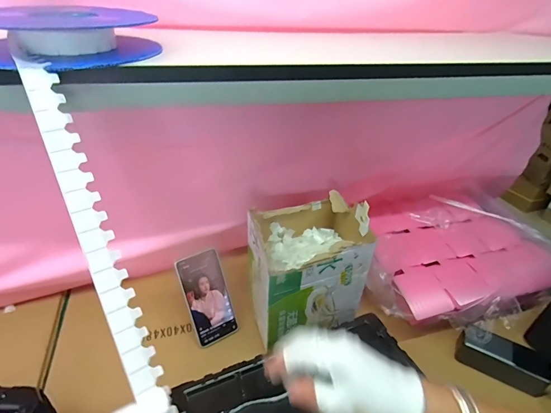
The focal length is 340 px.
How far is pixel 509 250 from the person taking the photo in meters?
0.75

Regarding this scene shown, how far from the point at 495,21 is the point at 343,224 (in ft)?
2.96

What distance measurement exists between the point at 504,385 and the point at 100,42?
80.7 cm

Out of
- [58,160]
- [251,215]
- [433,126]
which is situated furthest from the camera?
[433,126]

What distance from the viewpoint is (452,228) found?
0.78 meters

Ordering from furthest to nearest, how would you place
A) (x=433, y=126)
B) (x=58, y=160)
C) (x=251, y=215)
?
(x=433, y=126)
(x=251, y=215)
(x=58, y=160)

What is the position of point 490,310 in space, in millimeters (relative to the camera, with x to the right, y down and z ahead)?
(391, 189, 613)

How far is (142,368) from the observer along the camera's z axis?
32.6 cm

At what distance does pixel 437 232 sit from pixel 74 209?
71.9cm

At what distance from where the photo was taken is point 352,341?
1.116 ft

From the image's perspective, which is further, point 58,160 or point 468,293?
point 468,293

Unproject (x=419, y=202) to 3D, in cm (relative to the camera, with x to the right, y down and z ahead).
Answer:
(37.1, -1.1, 86.8)

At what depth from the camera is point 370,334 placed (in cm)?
60.0

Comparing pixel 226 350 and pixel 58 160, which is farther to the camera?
pixel 226 350

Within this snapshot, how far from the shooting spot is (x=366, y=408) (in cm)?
29.9

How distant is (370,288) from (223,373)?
33.7 centimetres

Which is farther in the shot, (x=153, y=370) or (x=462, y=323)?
(x=462, y=323)

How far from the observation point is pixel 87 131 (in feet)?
1.76

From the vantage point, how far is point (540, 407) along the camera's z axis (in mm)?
558

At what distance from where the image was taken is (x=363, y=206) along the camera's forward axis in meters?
0.58

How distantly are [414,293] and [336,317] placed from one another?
0.15m

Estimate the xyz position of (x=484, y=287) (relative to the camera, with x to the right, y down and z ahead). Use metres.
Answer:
(0.397, 0.154, 0.640)

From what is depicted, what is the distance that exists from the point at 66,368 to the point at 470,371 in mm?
727
